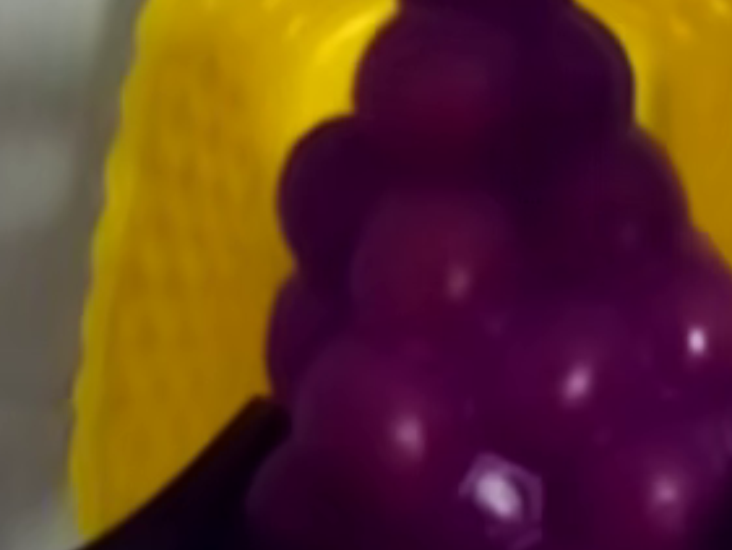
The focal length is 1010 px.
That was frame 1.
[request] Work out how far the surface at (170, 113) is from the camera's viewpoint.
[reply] 0.254 m
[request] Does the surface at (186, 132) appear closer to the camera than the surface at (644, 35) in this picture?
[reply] yes
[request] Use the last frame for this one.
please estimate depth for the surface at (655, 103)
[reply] 0.341 m
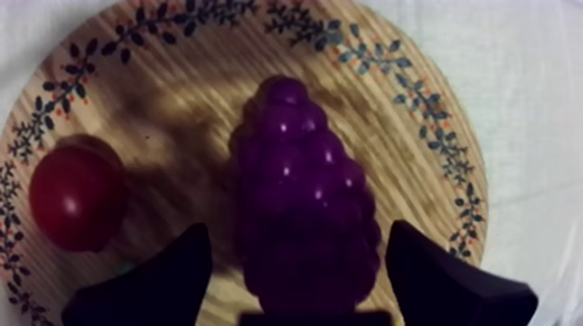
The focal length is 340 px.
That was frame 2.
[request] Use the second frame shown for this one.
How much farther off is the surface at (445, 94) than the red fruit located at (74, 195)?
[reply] 0.059 m
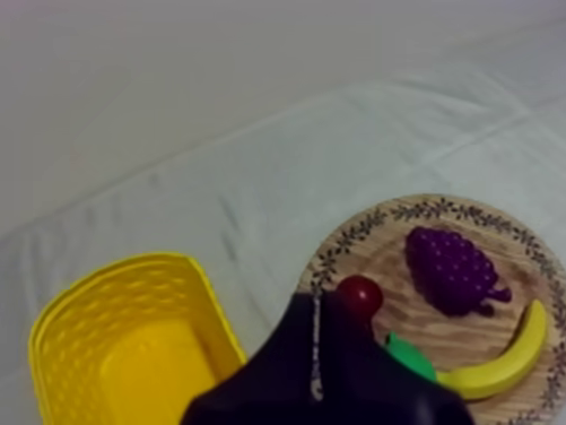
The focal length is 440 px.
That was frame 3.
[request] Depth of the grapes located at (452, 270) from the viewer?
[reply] 0.422 m
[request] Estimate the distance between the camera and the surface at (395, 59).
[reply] 0.700 m
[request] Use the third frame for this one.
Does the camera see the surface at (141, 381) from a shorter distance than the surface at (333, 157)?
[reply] yes
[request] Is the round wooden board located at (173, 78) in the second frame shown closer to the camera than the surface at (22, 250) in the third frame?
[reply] yes
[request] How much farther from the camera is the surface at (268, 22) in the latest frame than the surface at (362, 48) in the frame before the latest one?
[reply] 0.395 m
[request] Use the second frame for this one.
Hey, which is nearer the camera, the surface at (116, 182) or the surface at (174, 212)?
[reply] the surface at (116, 182)
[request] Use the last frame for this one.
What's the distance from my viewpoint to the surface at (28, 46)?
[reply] 0.435 m
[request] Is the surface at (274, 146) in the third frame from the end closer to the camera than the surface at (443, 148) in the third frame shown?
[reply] yes
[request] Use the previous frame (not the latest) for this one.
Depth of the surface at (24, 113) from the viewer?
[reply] 0.139 m
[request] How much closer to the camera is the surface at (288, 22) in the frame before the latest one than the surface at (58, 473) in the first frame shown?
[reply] 0.183 m
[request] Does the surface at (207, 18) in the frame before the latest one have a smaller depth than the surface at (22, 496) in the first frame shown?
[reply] yes
